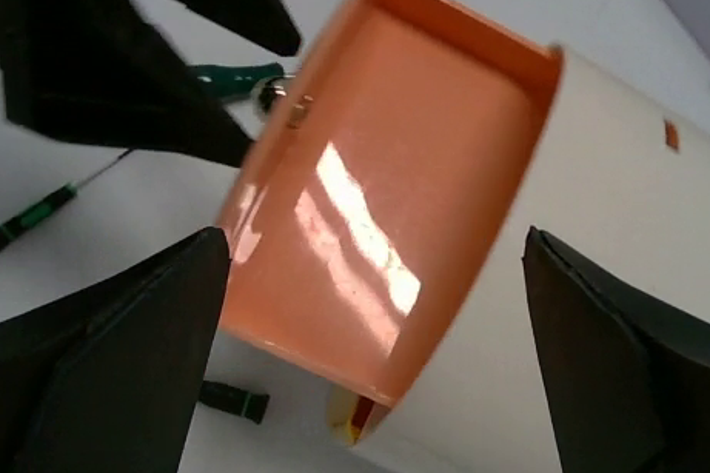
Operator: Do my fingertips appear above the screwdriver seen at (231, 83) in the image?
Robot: no
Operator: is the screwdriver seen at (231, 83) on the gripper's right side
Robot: no
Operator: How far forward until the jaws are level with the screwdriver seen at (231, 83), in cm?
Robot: roughly 26.3 cm
